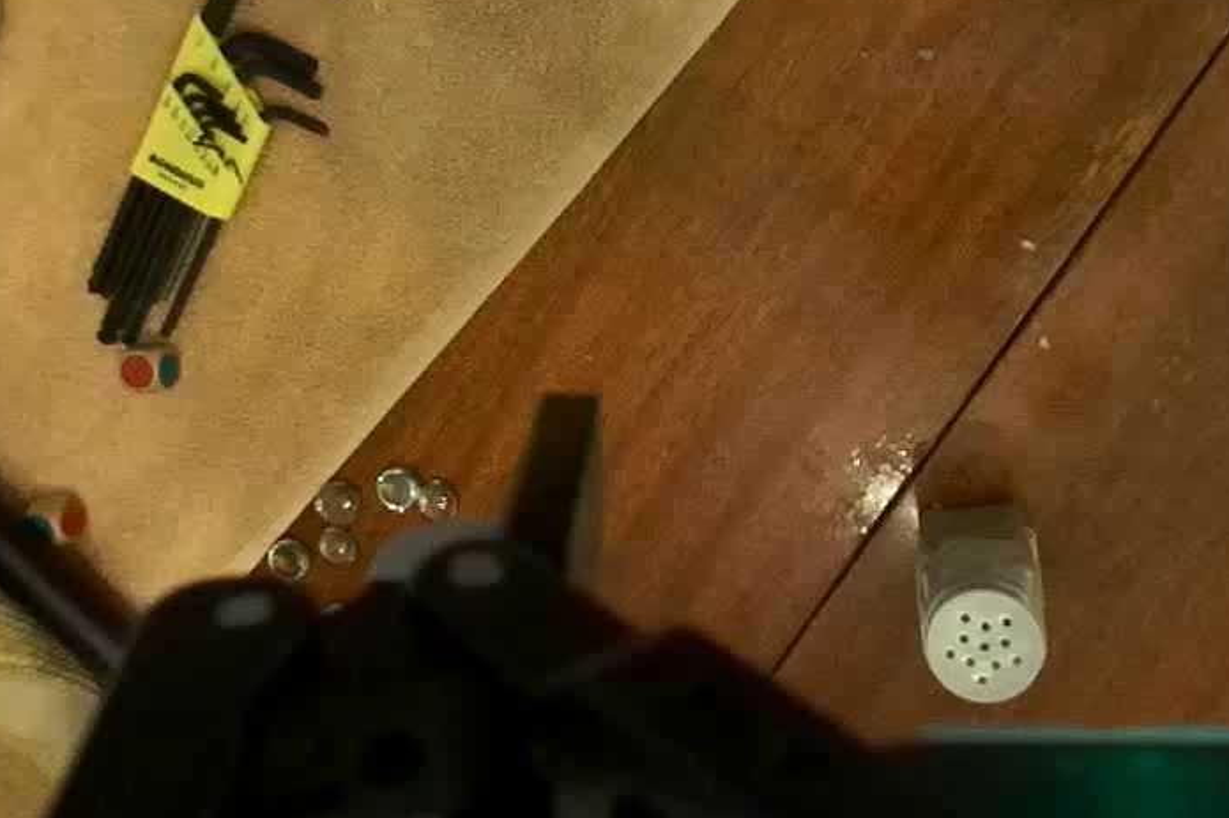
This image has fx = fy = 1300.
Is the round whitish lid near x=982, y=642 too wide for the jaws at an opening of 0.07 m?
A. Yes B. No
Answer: B.
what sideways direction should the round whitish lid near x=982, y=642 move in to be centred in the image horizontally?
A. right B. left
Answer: B.
